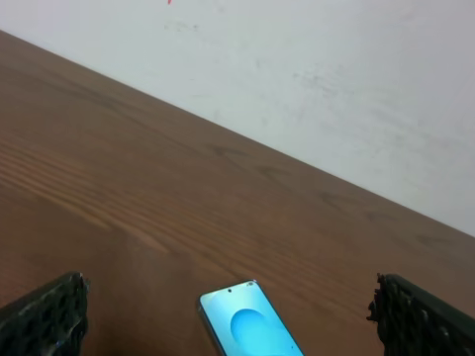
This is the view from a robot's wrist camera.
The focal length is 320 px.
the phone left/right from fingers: right by 1.4 centimetres
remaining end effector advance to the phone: 12.0 centimetres
